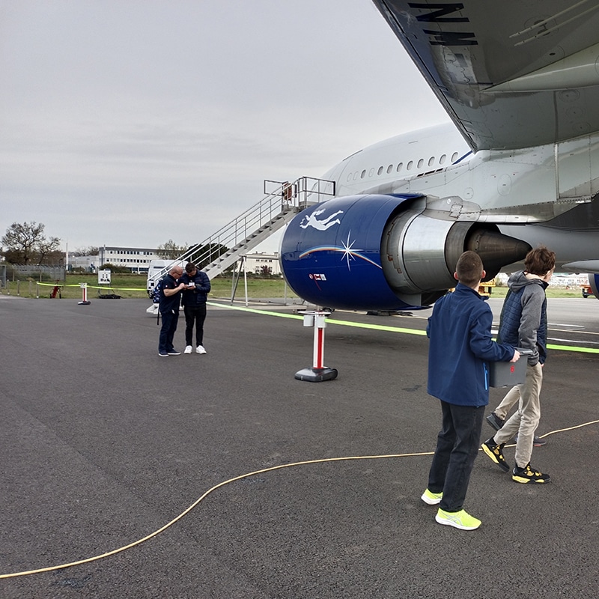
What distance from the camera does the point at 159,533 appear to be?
2812 millimetres

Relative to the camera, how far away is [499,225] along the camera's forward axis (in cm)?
889

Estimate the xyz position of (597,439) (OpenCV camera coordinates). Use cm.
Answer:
(247, 116, 450)

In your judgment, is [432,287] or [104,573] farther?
[432,287]

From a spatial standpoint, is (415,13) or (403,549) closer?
(403,549)

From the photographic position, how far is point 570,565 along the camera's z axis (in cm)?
254

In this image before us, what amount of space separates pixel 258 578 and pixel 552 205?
6212mm

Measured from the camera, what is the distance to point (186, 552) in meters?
2.63

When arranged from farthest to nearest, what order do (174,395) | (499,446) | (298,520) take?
(174,395), (499,446), (298,520)

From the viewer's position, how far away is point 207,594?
228 centimetres

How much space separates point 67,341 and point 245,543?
8450 mm

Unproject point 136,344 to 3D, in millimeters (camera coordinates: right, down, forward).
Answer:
(-3023, 827, 10078)

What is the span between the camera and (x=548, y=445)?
14.3 ft

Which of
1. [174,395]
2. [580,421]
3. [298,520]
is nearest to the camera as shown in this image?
[298,520]

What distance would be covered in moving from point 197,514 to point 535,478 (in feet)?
7.24

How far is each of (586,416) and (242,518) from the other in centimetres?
378

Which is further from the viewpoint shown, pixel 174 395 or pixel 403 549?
pixel 174 395

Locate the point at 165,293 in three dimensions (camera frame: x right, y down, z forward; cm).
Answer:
(-229, -11, 929)

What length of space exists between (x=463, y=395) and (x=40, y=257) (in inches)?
2585

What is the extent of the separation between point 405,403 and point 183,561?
3599 mm

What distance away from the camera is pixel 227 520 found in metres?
2.99

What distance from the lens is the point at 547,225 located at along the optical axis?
8578 millimetres

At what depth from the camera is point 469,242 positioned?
333 inches
